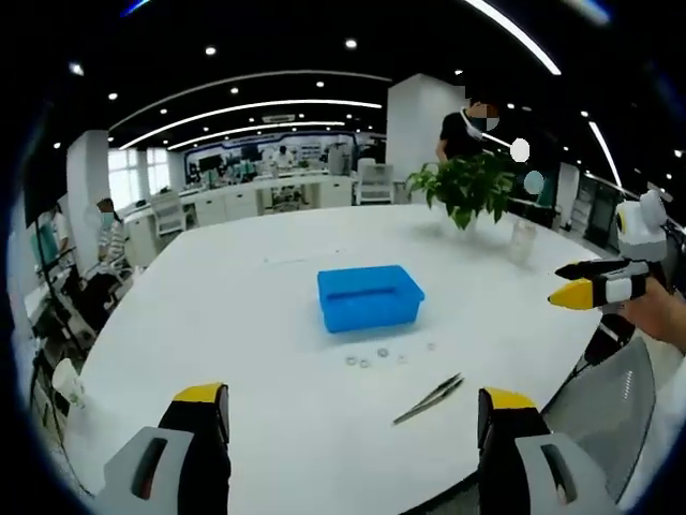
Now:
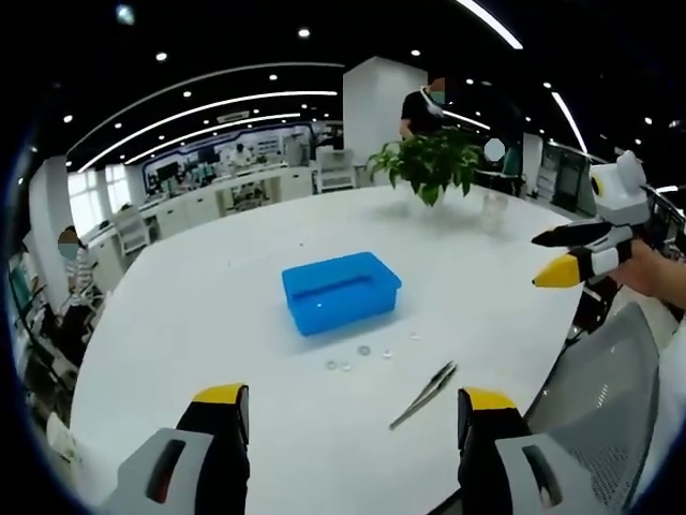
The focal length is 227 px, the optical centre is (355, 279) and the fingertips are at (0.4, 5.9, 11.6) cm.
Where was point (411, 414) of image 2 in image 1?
[414, 414]
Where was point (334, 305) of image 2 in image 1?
[362, 309]
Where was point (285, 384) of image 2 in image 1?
[305, 375]
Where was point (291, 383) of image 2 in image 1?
[310, 374]
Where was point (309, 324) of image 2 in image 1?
[337, 323]
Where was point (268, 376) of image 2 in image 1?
[288, 367]
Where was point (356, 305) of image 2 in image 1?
[382, 311]
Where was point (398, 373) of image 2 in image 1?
[409, 377]
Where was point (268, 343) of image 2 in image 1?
[294, 337]
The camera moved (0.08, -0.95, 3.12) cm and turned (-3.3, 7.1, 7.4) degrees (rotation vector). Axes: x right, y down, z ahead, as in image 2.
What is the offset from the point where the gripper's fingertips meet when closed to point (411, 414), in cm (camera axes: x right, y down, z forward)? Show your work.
Match in image 1: (414, 414)
Lens distortion: noticeable, but triangulation still works here
Corrected for the turn = (414, 414) rotated by (3.3, -7.1, -7.4) degrees = (398, 387)
Shift in y = 387 - 414 = -27 px
Pixels from centre = 387 - 279 = 108 px
Depth = (focal length * move down - pixels from centre * move ahead) / shift = (227 * (-0.95) - 108 * 3.12) / (-27) = (-215.65 - 336.96) / (-27) = -552.61 / (-27) = 20.5 cm
Right of the camera ~ 5.9 cm
Down from the camera ~ 14.3 cm
From the fingertips = (right, down, depth) - fingertips = (5.9, 14.3, 20.5) - (0.4, 5.9, 11.6) = (5.5, 8.4, 8.9) cm
Is that point where the fingertips would close? no
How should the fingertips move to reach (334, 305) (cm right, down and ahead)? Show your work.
Match in image 1: (362, 309)
Lens distortion: small
Corrected for the turn = (362, 309) rotated by (3.3, -7.1, -7.4) degrees = (337, 297)
Shift in y = 297 - 305 = -8 px, too small to triangulate
Depth ~ 30.6 cm
Right of the camera = (x - centre x) * depth / focal length = (334 - 355) * 30.6 / 227 = -2.8 cm
Down from the camera = (y - centre y) * depth / focal length = (305 - 279) * 30.6 / 227 = 3.5 cm
From the fingertips = (right, down, depth) - fingertips = (-2.8, 3.5, 30.6) - (0.4, 5.9, 11.6) = (-3.2, -2.4, 19.0) cm
Is that point where the fingertips would close? no
